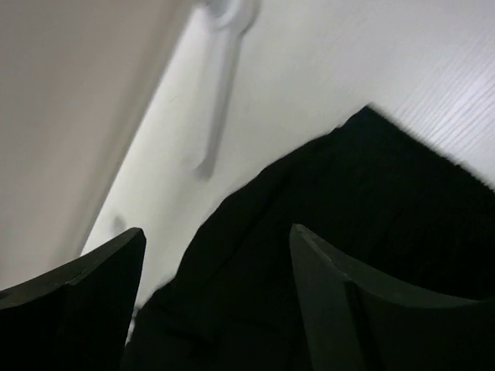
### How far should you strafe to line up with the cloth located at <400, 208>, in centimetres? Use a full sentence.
The left/right displacement of the cloth located at <400, 208> relative to the tool tip is 14.1cm right.

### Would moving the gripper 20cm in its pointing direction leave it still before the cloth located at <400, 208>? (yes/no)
no

